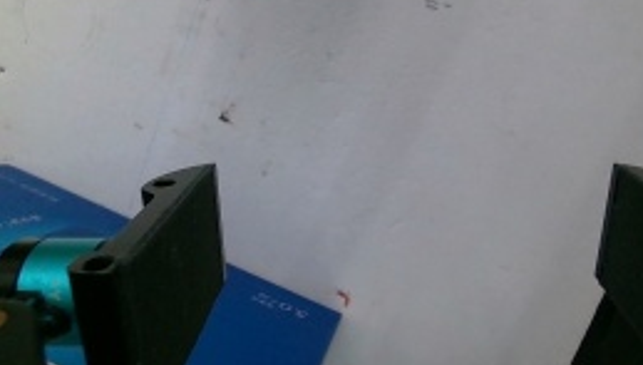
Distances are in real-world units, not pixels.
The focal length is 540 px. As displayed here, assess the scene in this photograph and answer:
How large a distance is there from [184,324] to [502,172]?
0.264m

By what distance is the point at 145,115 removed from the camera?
355 millimetres

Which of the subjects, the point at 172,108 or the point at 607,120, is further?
the point at 172,108

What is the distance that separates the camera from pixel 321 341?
0.294m

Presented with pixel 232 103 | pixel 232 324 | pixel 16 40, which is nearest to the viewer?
pixel 232 324

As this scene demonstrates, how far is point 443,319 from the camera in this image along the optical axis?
0.332 meters

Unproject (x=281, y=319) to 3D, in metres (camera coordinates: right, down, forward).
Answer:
(-0.021, 0.076, 0.304)

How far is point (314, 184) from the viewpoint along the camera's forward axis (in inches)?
13.36

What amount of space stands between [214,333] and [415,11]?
0.698 feet

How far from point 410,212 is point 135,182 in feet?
0.587

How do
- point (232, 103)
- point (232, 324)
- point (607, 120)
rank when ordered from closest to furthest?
point (232, 324)
point (607, 120)
point (232, 103)

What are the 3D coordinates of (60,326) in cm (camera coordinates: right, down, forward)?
(-3.6, 2.0, 7.7)

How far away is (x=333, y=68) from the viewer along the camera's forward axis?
331mm

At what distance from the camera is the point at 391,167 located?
33.0 cm

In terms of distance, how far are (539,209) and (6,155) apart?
34.8 centimetres

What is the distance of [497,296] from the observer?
0.325 meters

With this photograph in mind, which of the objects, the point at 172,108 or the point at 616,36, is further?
the point at 172,108

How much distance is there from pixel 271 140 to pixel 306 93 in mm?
37

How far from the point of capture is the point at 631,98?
30.1 centimetres

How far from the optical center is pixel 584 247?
313 mm

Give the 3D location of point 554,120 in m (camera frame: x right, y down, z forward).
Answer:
(0.139, -0.037, 0.310)

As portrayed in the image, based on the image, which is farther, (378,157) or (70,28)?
(70,28)
